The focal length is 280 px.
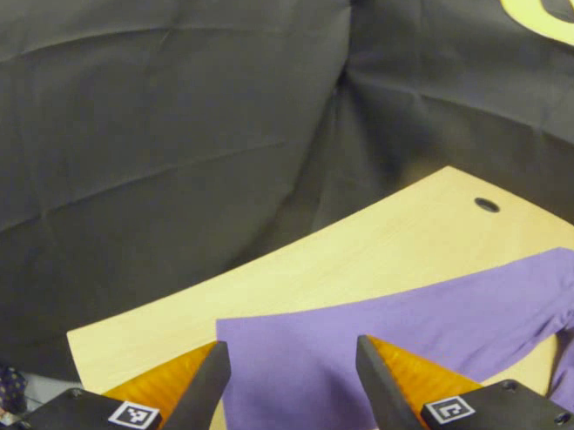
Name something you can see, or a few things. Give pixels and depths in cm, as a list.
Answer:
- black cloth wall [124, 116]: 48.8 cm
- pale wooden worktop [341, 255]: 29.3 cm

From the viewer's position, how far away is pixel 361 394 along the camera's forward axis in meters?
0.155

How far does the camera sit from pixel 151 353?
0.172 meters

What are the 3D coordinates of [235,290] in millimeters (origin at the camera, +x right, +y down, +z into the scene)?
(-47, 78, 242)

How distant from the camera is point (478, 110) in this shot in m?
0.521

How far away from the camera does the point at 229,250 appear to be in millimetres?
843

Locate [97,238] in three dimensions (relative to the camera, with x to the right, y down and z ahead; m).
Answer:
(-0.452, 0.061, 0.551)

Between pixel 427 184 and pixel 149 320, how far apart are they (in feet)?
1.647

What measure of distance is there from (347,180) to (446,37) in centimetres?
64.8

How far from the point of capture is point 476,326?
20.0 centimetres

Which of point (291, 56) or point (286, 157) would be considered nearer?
point (291, 56)

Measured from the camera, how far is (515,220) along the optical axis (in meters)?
0.380

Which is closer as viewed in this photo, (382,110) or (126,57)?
(126,57)

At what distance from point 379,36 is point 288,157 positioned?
21.11 inches

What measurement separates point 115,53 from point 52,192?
362mm

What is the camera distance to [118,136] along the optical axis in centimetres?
50.0

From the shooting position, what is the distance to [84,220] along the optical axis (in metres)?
0.514
